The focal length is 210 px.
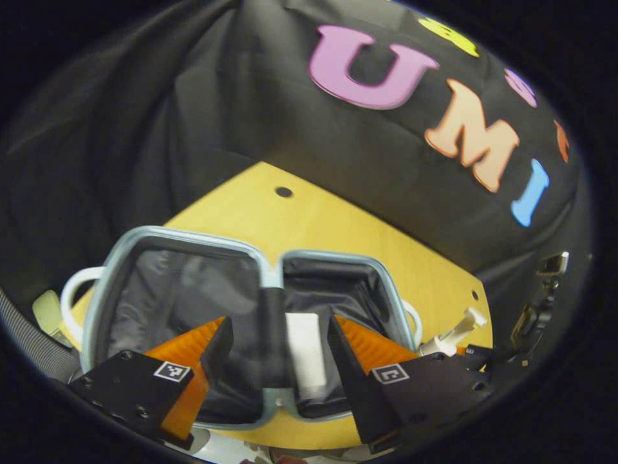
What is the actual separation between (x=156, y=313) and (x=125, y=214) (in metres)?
0.68

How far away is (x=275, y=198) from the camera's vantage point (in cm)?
55.3

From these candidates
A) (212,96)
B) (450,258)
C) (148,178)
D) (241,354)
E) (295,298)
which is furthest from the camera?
(450,258)

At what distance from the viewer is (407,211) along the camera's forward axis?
0.63 meters

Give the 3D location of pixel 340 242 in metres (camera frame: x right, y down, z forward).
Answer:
(0.081, 0.030, 0.517)

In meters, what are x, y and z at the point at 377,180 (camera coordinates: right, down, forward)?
(0.214, -0.180, 0.594)

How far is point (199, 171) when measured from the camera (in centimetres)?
70.6

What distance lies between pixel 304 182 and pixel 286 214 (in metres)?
0.23

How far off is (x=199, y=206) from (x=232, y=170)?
35.5cm

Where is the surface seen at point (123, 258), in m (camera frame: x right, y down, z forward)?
(-0.251, 0.040, 0.195)

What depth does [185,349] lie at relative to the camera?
7.6cm

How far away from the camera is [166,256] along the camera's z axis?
246 mm

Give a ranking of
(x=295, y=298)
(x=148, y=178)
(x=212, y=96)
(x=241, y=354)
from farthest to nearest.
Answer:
(x=148, y=178)
(x=212, y=96)
(x=295, y=298)
(x=241, y=354)

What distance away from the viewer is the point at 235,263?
281 mm

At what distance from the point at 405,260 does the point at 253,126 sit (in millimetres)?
666

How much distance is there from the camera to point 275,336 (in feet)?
0.69

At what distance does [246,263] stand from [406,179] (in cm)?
53.2

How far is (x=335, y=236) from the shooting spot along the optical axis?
52.6 cm

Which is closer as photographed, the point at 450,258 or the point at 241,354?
the point at 241,354

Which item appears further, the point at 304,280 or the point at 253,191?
the point at 253,191

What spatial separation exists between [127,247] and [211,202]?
25.6cm

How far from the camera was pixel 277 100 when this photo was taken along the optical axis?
485 millimetres

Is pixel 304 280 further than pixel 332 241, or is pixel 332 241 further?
pixel 332 241
